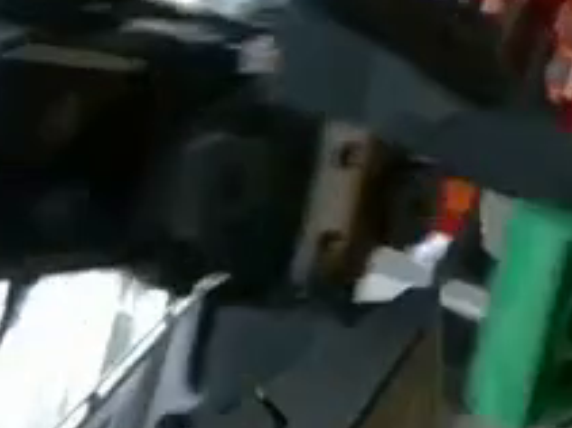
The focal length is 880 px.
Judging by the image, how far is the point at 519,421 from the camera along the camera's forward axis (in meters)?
0.128

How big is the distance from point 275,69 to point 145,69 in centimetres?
3.3

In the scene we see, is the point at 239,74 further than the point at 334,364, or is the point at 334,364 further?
the point at 239,74

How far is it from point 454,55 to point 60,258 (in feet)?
0.305

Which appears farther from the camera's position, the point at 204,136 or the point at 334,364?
the point at 204,136

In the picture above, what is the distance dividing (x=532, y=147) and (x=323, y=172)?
6.5 cm

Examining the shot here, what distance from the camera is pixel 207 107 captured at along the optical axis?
0.206 metres

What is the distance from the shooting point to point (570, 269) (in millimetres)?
126

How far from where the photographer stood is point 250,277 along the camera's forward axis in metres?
0.208

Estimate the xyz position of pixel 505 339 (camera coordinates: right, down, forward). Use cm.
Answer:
(3.3, 1.9, 13.1)

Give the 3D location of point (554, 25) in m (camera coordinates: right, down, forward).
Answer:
(0.695, -0.494, 2.197)

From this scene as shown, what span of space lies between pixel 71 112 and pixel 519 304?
10.4 cm

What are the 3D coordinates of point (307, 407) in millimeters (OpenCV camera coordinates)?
(2, 16, 74)

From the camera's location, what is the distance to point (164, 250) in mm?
211

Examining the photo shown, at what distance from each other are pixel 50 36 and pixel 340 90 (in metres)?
0.058

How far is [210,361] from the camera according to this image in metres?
0.197

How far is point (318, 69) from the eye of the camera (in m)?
0.177

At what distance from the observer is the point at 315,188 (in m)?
0.206

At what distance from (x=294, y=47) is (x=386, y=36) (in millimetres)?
19

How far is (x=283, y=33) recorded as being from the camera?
0.181 metres
